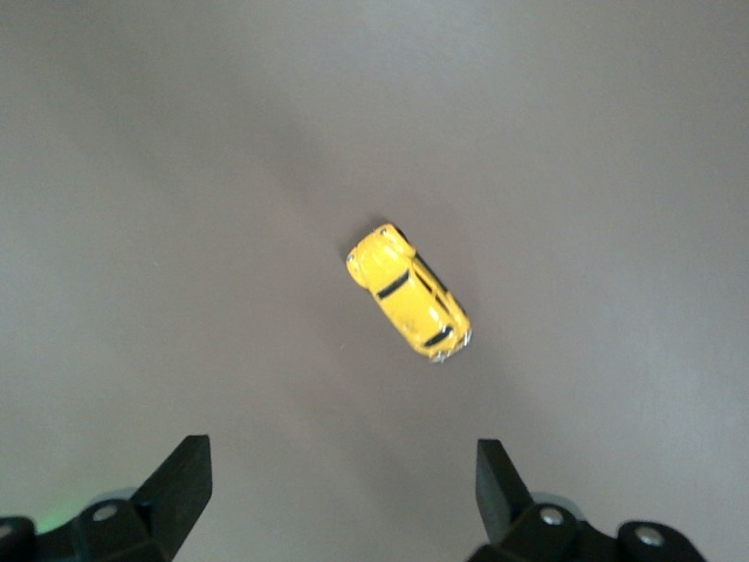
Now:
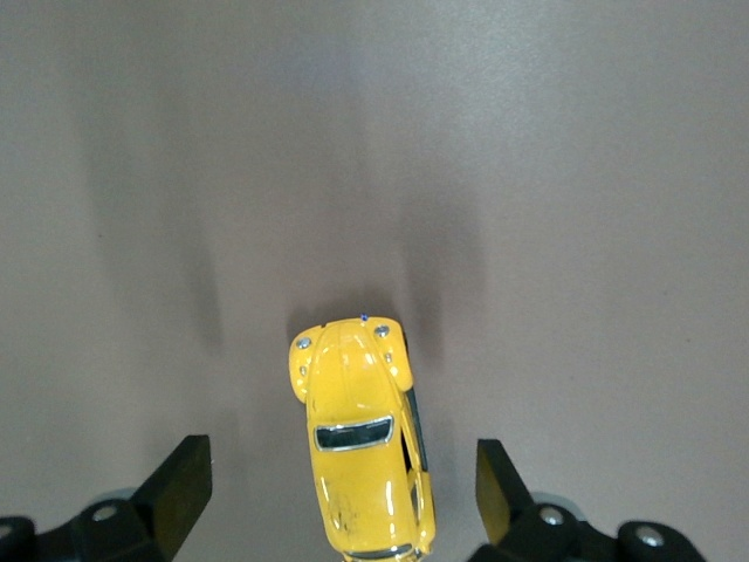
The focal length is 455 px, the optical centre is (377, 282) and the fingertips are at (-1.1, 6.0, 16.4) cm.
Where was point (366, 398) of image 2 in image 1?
[392, 267]
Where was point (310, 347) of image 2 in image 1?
[354, 258]
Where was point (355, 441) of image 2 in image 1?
[396, 288]
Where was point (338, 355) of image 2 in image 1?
[370, 255]
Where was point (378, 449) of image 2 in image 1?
[408, 285]
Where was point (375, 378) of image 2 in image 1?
[392, 256]
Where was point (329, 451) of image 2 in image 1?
[387, 298]
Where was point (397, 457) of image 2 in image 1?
[420, 286]
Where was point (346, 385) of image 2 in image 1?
[380, 266]
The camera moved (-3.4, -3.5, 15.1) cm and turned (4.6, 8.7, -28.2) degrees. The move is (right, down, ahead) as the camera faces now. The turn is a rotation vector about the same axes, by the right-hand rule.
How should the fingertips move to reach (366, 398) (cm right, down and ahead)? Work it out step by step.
In image 1: (392, 267)
Lens distortion: small
Corrected for the turn = (392, 267) rotated by (-4.6, -8.7, 28.2) degrees = (322, 294)
Shift in y = 294 − 398 = -104 px
Pixels from centre = 294 − 282 = 12 px
Depth = (focal length × move down − pixels from centre × move ahead) / shift = (455 × (-3.5) − 12 × 15.1) / (-104) = (-1592.5 − 181.2) / (-104) = -1773.7 / (-104) = 17.1 cm
Right of the camera = (x − centre x) × depth / focal length = (366 − 377) × 17.1 / 455 = -0.4 cm
Down from the camera = (y − centre y) × depth / focal length = (398 − 282) × 17.1 / 455 = 4.4 cm
From the fingertips = (right, down, depth) − fingertips = (-0.4, 4.4, 17.1) − (-1.1, 6.0, 16.4) = (0.7, -1.6, 0.7) cm
If I closed now, would that point be between the fingertips? maybe
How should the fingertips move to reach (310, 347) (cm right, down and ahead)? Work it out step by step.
In image 1: (354, 258)
Lens distortion: small
Corrected for the turn = (354, 258) rotated by (-4.6, -8.7, 28.2) degrees = (292, 268)
Shift in y = 268 − 347 = -79 px
Pixels from centre = 268 − 282 = -14 px
Depth = (focal length × move down − pixels from centre × move ahead) / shift = (455 × (-3.5) − (-14) × 15.1) / (-79) = (-1592.5 − (-211.4)) / (-79) = -1381.1 / (-79) = 17.5 cm
Right of the camera = (x − centre x) × depth / focal length = (310 − 377) × 17.5 / 455 = -2.6 cm
Down from the camera = (y − centre y) × depth / focal length = (347 − 282) × 17.5 / 455 = 2.5 cm
From the fingertips = (right, down, depth) − fingertips = (-2.6, 2.5, 17.5) − (-1.1, 6.0, 16.4) = (-1.5, -3.5, 1.1) cm
If I closed now, would that point be between the fingertips? no
